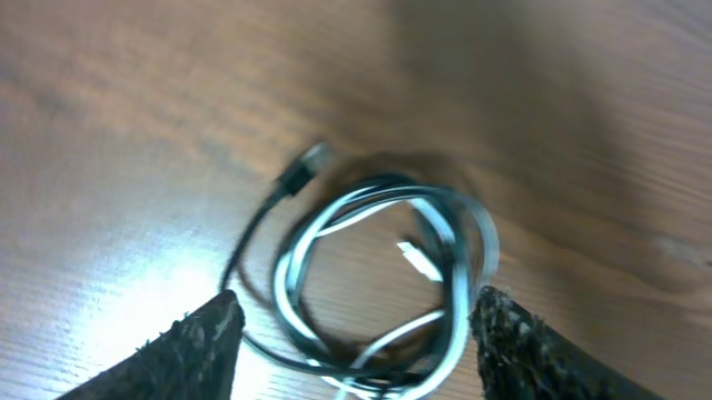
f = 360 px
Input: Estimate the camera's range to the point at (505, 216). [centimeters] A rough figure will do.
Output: 23 cm
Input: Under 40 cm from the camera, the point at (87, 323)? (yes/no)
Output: yes
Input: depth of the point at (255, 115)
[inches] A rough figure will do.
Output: 8 in
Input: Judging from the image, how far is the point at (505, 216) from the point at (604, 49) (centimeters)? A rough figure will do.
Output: 13 cm
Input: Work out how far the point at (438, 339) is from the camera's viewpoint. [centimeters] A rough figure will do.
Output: 22 cm
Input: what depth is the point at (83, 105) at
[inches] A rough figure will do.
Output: 7 in
